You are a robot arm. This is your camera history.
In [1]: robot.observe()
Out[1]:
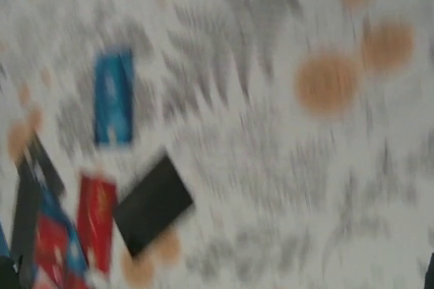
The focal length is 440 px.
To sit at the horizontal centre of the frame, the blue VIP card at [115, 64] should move right.
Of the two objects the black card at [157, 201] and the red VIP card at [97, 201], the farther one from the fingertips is the red VIP card.
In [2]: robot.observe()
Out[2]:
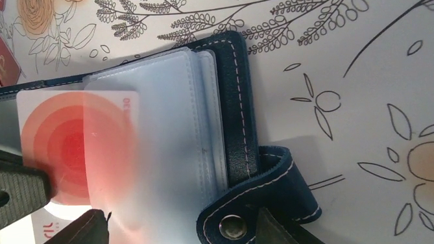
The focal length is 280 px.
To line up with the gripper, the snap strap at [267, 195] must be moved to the left in this image.
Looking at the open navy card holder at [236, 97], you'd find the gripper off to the left in this shot.
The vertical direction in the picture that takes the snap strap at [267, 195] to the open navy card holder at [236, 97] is up.
